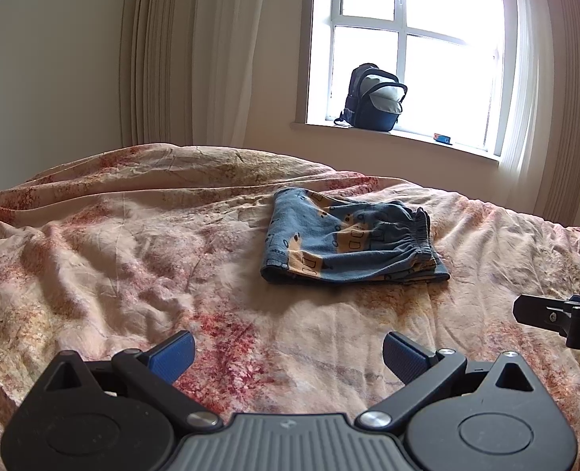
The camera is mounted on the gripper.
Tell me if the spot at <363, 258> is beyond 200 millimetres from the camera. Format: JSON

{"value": true}

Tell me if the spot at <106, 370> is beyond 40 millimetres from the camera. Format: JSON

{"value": true}

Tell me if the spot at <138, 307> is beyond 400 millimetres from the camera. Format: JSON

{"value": false}

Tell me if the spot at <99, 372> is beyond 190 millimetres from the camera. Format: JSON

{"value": false}

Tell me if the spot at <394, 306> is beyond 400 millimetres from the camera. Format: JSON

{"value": false}

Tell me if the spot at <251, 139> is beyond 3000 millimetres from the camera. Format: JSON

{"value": false}

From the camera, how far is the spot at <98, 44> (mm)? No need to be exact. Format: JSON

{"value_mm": 1425}

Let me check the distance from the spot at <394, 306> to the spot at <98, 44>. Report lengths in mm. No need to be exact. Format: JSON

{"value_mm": 2345}

